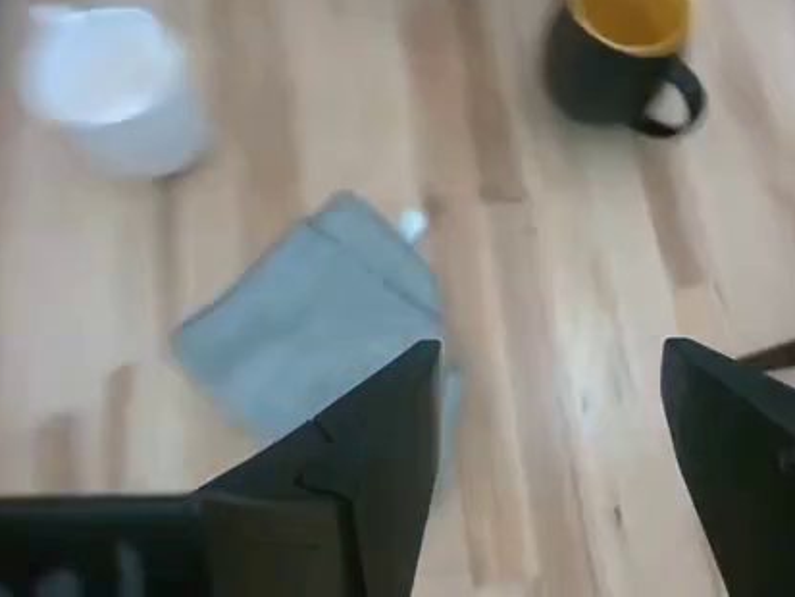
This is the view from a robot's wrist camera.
Suppose the dark mug at column 616, row 39 got nudged directly toward the white mug at column 108, row 85. Would it move to the left or right in the image?
a. left
b. right
a
Swinging the camera to the right, is the dark mug at column 616, row 39 lost from view earlier or later than the middle of the current shot?
a. earlier
b. later
b
